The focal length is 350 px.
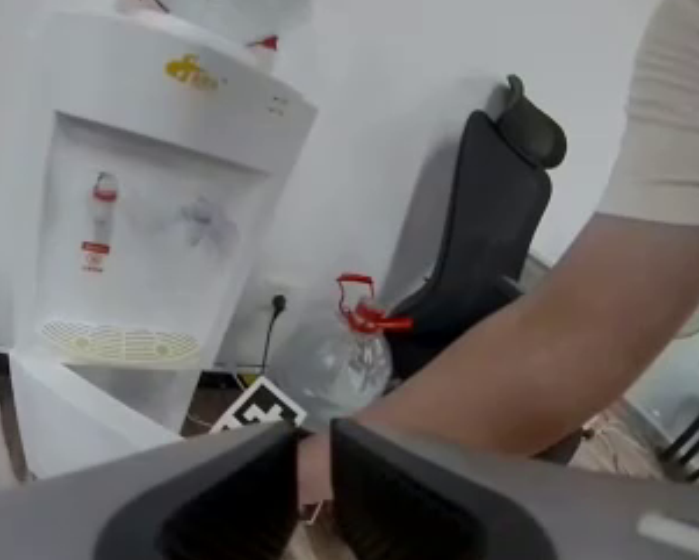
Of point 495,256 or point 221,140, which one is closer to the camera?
point 221,140

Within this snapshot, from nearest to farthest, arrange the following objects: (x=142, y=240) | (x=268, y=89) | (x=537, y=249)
(x=268, y=89) < (x=142, y=240) < (x=537, y=249)

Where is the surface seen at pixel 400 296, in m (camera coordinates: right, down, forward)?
(0.162, 0.052, 1.112)

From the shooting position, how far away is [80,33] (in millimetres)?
215

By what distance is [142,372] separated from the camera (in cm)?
47.5

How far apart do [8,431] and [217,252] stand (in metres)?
0.652

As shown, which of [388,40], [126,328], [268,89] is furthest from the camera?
[388,40]

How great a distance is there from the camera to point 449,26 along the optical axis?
693 mm

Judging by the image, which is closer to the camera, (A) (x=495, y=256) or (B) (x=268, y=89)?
(B) (x=268, y=89)

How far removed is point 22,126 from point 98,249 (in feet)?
0.572

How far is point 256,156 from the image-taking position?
0.371 meters

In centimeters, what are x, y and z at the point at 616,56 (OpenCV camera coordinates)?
(102.7, -81.0, 101.1)

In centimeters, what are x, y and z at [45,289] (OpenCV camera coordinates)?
(-37.7, 1.8, 34.5)

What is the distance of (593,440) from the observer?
178.8cm

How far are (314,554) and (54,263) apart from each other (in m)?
0.779

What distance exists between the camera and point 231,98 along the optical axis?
12.55 inches

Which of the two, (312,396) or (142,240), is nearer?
(142,240)

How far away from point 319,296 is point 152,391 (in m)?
0.531

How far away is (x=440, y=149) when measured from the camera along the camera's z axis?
34.69 inches

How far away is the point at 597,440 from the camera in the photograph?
1805mm

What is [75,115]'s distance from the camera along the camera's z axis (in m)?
0.252

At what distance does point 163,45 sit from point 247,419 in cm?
36.8

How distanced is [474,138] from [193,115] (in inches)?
26.43
